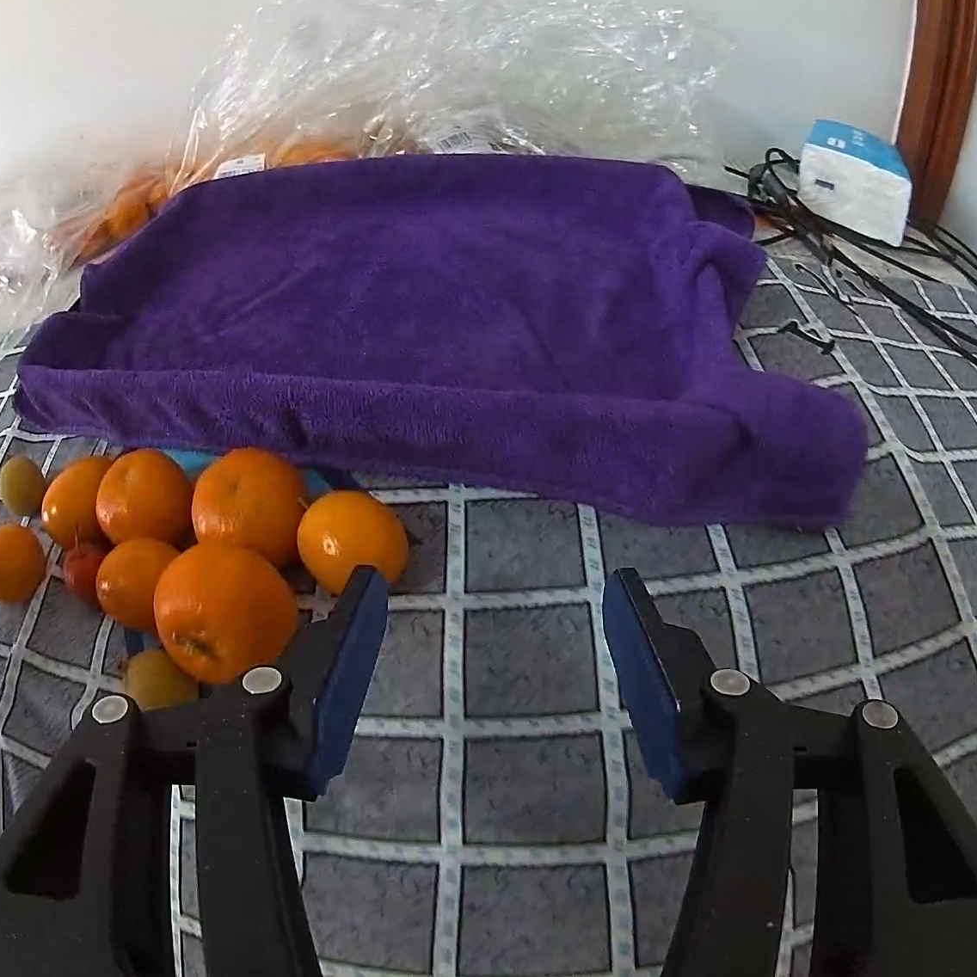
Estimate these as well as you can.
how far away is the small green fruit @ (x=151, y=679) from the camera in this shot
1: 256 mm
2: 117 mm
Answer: 2
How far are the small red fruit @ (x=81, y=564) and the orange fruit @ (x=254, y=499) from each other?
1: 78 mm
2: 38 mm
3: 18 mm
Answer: 1
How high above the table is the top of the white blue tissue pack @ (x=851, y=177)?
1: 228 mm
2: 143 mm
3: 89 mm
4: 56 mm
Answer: 4
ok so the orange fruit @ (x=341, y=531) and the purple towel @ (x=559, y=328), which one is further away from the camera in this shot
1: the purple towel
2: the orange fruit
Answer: 1
